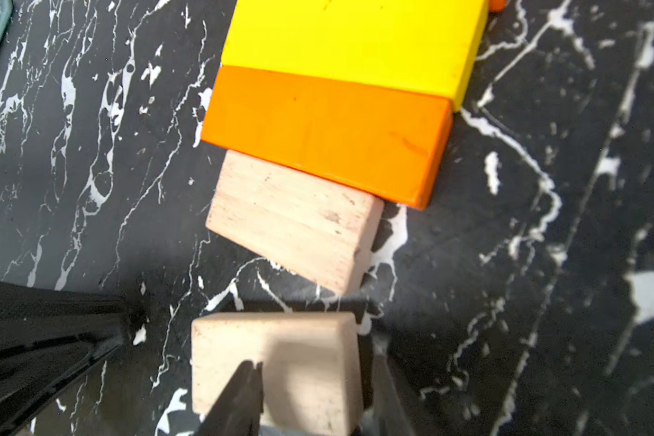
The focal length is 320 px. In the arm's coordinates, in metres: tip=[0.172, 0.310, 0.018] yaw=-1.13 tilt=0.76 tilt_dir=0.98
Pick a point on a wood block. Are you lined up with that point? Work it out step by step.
Wood block: pixel (305, 345)
Where the gripper would land if lowered straight down: (321, 375)
Gap right in the image ≈ -0.001 m
Gap up in the image ≈ 0.009 m
Image right, in the arm's axes = (cos(yaw), sin(yaw)) = (cos(-1.13), sin(-1.13)) = (0.427, -0.904)
Image up, in the arm's axes = (-sin(yaw), cos(yaw)) = (0.904, 0.427)
Move = gap right · image right + gap up · image up = -0.001 · (0.427, -0.904) + 0.009 · (0.904, 0.427) = (0.008, 0.005) m
Goal = tip + move = (0.172, 0.310) + (0.008, 0.005) = (0.180, 0.315) m
Distance to move = √(0.008² + 0.005²) = 0.009 m
Lined up (within 0.02 m)? 0.009 < 0.02, so yes
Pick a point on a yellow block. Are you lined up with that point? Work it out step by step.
Yellow block: pixel (396, 37)
Where the gripper would land if lowered straight down: (321, 375)
Gap right in the image ≈ 0.028 m
Gap up in the image ≈ 0.090 m
Image right, in the arm's axes = (cos(yaw), sin(yaw)) = (cos(-1.13), sin(-1.13)) = (0.427, -0.904)
Image up, in the arm's axes = (-sin(yaw), cos(yaw)) = (0.904, 0.427)
Move = gap right · image right + gap up · image up = 0.028 · (0.427, -0.904) + 0.090 · (0.904, 0.427) = (0.093, 0.013) m
Goal = tip + move = (0.172, 0.310) + (0.093, 0.013) = (0.265, 0.323) m
Distance to move = √(0.093² + 0.013²) = 0.094 m
Lined up (within 0.02 m)? 0.094 ≥ 0.02, so no
